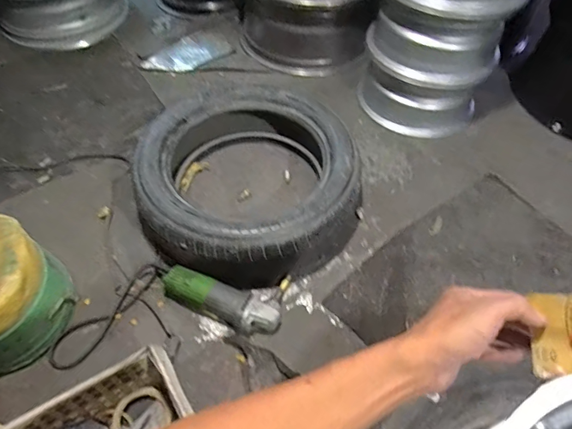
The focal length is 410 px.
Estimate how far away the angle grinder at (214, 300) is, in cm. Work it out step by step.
Edges: (163, 275), (279, 328)
Physical size ≈ 25.6 cm
Size in the image = √((279 - 163)² + (328 - 275)²) = 128 px
Distance = focal length × physical size / size in the image = 410 × 25.6 / 128 = 82.0 cm
